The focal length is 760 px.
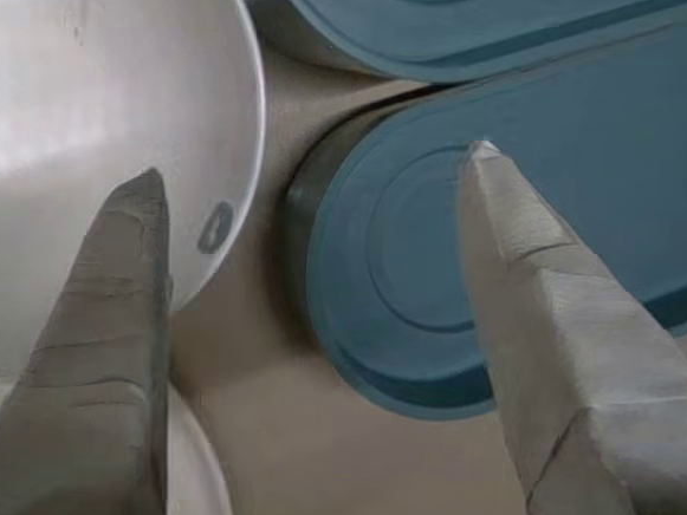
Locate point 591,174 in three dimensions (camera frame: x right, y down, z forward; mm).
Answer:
(94, -32, 302)

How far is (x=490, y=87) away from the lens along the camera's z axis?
275mm

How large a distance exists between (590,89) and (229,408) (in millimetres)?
188

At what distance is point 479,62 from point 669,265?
142 mm

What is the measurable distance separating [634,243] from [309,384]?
0.469 feet

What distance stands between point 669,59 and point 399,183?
12.2cm

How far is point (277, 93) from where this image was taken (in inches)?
10.91

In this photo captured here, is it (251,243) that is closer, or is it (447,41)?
(447,41)

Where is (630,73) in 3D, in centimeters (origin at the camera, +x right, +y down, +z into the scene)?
(10.8, -7.0, 29.9)

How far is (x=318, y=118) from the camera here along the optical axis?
0.935ft

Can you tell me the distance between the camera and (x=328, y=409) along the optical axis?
32.9 centimetres

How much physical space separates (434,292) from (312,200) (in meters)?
0.063

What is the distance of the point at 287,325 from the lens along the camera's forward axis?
0.315 m

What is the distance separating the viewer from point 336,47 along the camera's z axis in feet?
0.714

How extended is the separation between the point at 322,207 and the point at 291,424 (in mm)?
115

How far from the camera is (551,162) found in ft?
0.969

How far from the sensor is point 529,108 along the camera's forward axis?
28.5 centimetres

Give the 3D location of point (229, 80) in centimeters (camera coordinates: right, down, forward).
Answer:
(-2.6, -4.0, 16.9)

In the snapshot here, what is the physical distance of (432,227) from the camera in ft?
0.936
